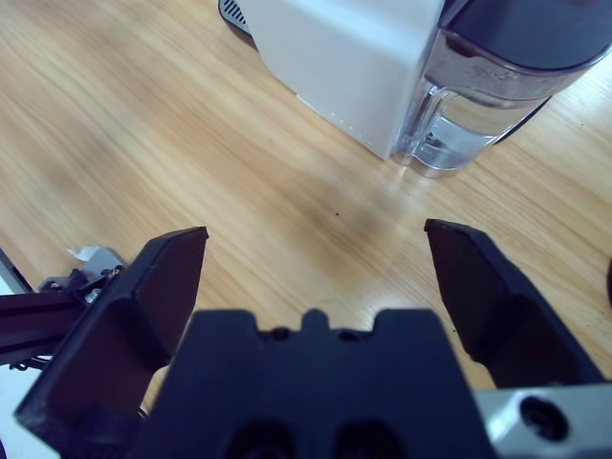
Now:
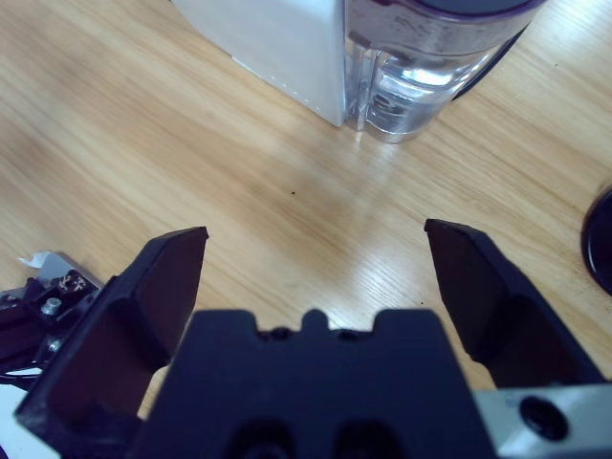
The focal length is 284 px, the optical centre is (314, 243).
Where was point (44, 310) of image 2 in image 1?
[87, 299]
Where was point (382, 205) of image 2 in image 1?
[419, 232]
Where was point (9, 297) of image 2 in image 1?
[53, 284]
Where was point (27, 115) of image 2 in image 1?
[101, 122]
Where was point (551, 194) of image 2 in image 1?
[578, 237]
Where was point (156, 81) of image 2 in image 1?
[225, 108]
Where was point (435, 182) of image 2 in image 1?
[471, 216]
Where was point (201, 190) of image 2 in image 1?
[252, 204]
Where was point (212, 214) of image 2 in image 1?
[259, 226]
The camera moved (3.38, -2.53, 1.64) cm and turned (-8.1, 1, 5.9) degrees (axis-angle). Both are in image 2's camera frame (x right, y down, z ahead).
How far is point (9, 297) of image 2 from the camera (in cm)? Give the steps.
Same point in image 1: (53, 284)
Lens distortion: too large to triangulate
Depth by eye ≈ 27.6 cm
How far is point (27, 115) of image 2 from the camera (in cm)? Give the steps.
Same point in image 1: (101, 122)
Lens distortion: too large to triangulate
Depth by eye ≈ 30.3 cm
